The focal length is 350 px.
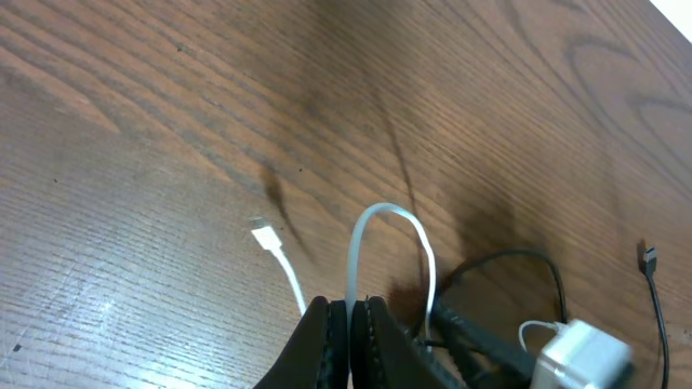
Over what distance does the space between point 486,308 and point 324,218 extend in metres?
0.170

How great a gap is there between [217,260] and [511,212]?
0.249m

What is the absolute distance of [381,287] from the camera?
0.895 feet

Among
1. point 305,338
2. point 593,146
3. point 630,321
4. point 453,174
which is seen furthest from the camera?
point 630,321

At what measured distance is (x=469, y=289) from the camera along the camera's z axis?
0.302m

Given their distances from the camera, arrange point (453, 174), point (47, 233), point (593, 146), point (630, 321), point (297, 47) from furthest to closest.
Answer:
1. point (630, 321)
2. point (593, 146)
3. point (453, 174)
4. point (297, 47)
5. point (47, 233)

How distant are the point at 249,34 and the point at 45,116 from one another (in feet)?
0.418

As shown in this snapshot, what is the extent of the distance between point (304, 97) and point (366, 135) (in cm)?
5.3

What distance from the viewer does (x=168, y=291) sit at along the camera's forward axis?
8.74 inches

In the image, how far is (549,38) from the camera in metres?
0.321

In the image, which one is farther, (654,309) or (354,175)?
(654,309)

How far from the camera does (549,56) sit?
322 millimetres

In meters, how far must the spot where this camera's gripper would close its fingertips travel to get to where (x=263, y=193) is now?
0.159

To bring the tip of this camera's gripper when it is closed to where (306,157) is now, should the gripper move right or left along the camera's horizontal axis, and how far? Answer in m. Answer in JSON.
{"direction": "left", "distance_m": 0.029}

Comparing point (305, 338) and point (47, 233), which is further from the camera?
point (47, 233)

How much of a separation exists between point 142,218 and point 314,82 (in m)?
0.143

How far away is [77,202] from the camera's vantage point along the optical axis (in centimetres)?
20.4

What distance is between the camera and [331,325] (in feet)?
0.262

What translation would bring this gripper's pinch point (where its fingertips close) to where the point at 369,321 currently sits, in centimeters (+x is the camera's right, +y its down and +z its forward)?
(0.6, -0.5, -1.6)

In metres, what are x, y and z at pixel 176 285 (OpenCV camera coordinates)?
(-0.110, 0.058, 0.224)

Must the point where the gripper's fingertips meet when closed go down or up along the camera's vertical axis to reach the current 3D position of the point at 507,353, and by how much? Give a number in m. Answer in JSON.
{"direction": "down", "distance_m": 0.066}

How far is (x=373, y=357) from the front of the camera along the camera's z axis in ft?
0.226

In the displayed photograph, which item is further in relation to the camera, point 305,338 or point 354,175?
point 354,175

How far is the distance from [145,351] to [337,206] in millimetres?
155

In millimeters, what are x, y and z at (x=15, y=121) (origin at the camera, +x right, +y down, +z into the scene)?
(-184, -40, 192)

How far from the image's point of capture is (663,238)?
0.389m

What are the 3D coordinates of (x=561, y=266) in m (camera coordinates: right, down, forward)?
(0.207, 0.070, 0.338)
